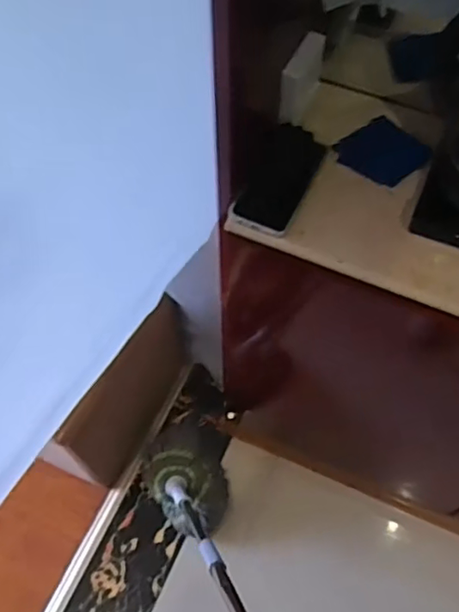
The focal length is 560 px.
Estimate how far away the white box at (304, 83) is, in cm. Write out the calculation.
Endpoints: (311, 31), (295, 125)
True span: about 12.6 cm
Apparent span = sqrt((311 - 295)^2 + (125 - 31)^2) = 95 px
Distance from the camera = focal length * true span / apparent span = 560 * 12.6 / 95 = 74.3 cm
